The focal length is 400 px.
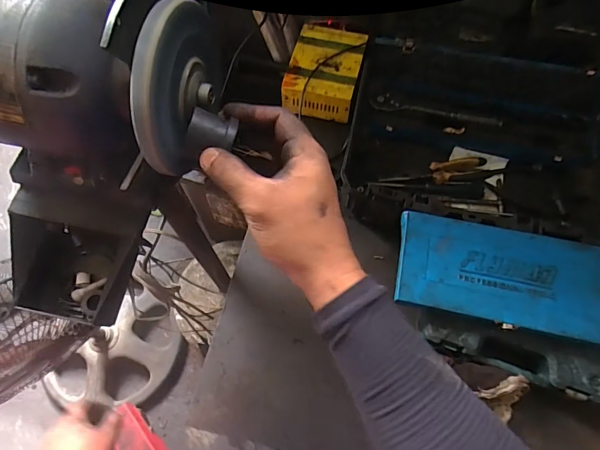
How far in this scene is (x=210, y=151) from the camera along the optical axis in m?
0.306

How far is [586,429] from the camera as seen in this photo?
574 millimetres

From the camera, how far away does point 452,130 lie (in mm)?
750

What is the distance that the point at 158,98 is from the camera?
0.291 meters

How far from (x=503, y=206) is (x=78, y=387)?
1483 mm

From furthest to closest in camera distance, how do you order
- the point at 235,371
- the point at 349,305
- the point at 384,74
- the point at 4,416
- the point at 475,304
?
the point at 4,416
the point at 384,74
the point at 235,371
the point at 475,304
the point at 349,305

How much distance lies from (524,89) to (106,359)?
138.1 cm

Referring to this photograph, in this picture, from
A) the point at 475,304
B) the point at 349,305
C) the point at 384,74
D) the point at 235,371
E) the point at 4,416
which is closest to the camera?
the point at 349,305

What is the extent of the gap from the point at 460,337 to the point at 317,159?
0.414 metres

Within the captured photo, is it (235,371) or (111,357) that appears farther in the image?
(111,357)

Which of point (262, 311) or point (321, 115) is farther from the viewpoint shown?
point (321, 115)

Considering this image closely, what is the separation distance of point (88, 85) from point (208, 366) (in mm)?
469

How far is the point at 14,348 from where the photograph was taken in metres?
0.764

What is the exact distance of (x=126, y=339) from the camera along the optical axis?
133.4 cm

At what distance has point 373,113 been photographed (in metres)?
0.780

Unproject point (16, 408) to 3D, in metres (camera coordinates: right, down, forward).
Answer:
(-0.926, 0.599, 1.302)

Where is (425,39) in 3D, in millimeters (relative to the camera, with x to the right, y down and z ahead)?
(265, -391, 841)

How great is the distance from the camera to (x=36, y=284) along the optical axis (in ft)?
1.528

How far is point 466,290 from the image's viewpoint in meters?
0.586

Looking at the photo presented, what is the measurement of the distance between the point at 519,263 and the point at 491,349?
0.136m

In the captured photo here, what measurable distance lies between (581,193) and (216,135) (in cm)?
66.1

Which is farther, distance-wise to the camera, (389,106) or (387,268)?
(389,106)

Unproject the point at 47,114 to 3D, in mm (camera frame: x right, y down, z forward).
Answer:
(-195, -86, 309)
